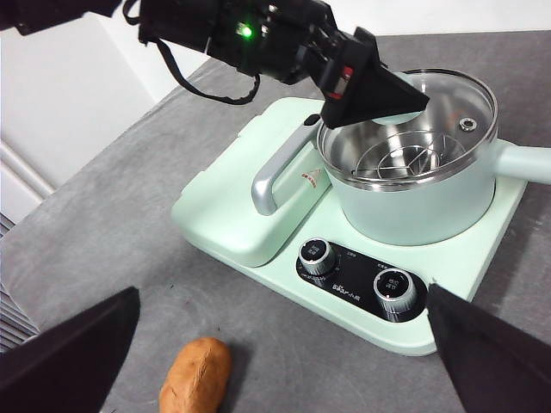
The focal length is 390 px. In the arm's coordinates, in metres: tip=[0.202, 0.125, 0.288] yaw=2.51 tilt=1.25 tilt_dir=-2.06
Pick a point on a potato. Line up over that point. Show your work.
Potato: at (194, 387)
Going straight down, the gripper lands: below the picture
Gap right in the picture: about -0.175 m
Gap up in the picture: about 0.087 m
Picture right, in the arm's axes = (cos(yaw), sin(yaw)) = (cos(2.51), sin(2.51)) = (-0.807, 0.590)
Picture up, in the arm's axes = (-sin(yaw), cos(yaw)) = (-0.590, -0.807)
Move = gap right * picture right + gap up * picture up = -0.175 * (-0.807, 0.590) + 0.087 * (-0.590, -0.807) = (0.090, -0.173) m
Target = tip + move = (0.202, 0.125) + (0.090, -0.173) = (0.292, -0.048) m
Distance to move = sqrt(0.090^2 + (-0.173)^2) = 0.195 m
Lined up to begin with (within 0.02 m)? 0.195 >= 0.02, so no
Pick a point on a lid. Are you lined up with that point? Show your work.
Lid: at (375, 155)
Going straight down, the gripper lands: below the picture
Gap right in the picture: about 0.042 m
Gap up in the picture: about 0.246 m
Picture right, in the arm's axes = (cos(yaw), sin(yaw)) = (cos(2.51), sin(2.51)) = (-0.807, 0.590)
Picture up, in the arm's axes = (-sin(yaw), cos(yaw)) = (-0.590, -0.807)
Move = gap right * picture right + gap up * picture up = 0.042 * (-0.807, 0.590) + 0.246 * (-0.590, -0.807) = (-0.179, -0.174) m
Target = tip + move = (0.202, 0.125) + (-0.179, -0.174) = (0.023, -0.049) m
Distance to move = sqrt((-0.179)^2 + (-0.174)^2) = 0.250 m
Lined up (within 0.02 m)? 0.250 >= 0.02, so no
